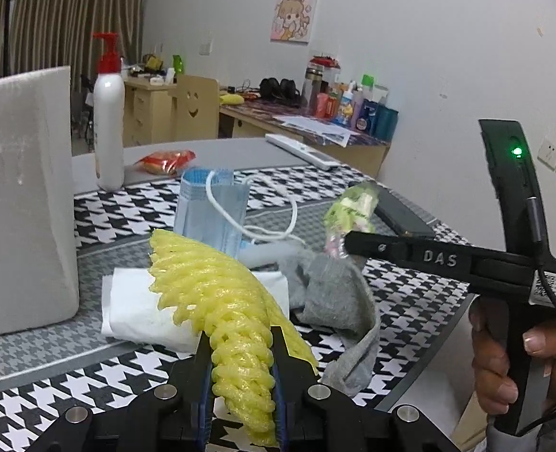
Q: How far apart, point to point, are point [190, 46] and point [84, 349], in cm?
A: about 268.5 cm
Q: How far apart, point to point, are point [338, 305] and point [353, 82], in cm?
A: about 127.4 cm
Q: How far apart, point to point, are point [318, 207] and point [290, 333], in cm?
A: about 29.9 cm
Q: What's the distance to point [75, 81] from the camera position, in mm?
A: about 2607 mm
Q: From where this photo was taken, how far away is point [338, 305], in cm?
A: about 19.5 cm
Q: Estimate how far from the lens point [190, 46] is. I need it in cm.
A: about 215.7 cm
